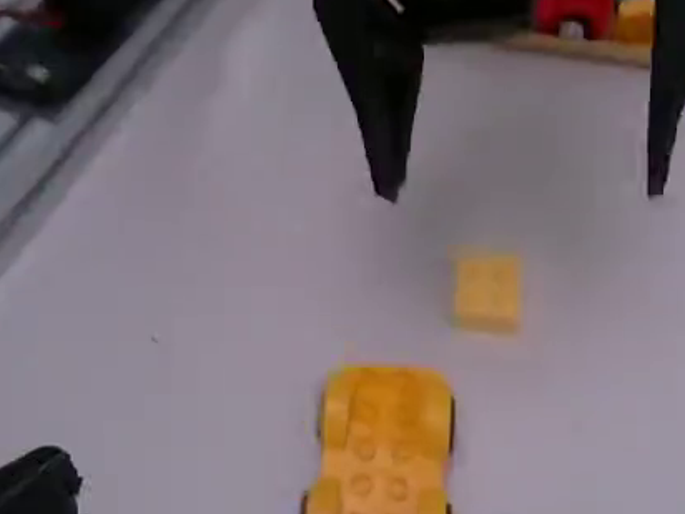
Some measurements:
Prompt: Does aligning the hand with the pale yellow block at (489, 276) involve moving right? Write 1 for yes and 0 for no.
Response: 1

Prompt: From the tips of the fingers, how far forward along the approach axis is the pale yellow block at (489, 276)? A rough figure will do.
Response: 22 cm

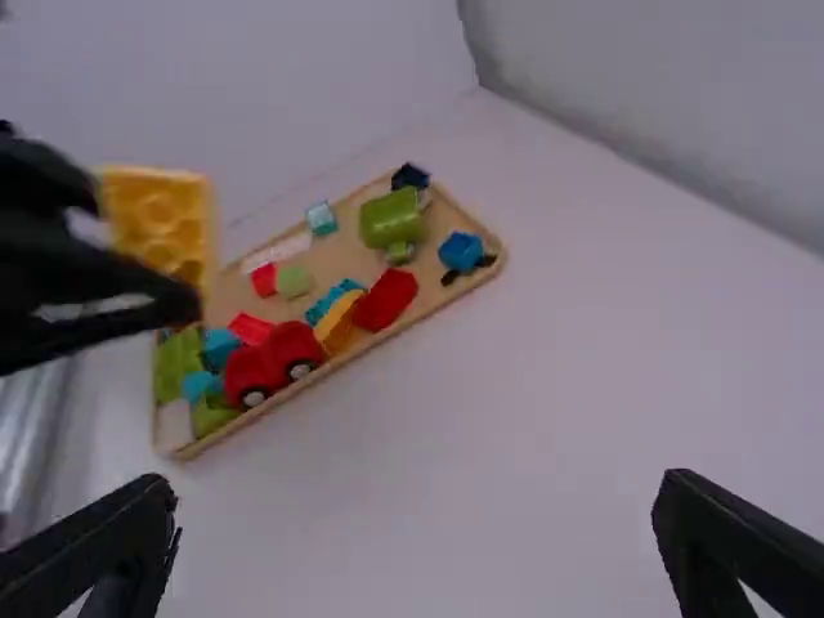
Prompt: Does aligning the hand with the red car involve moving right? Write 1 for yes and 0 for no.
Response: 0

Prompt: From the tips of the fingers, how far forward along the approach axis is the yellow block at (159, 209)? A rough figure will do.
Response: 11 cm

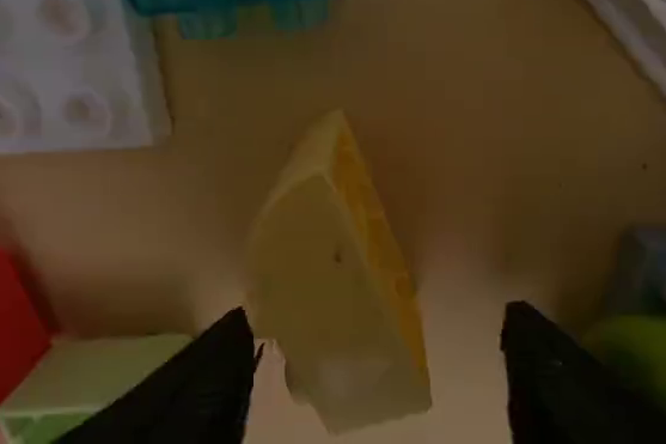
Prompt: Does aligning the hand with the red block at (16, 330) involve moving right? Write 1 for yes and 0 for no.
Response: 0

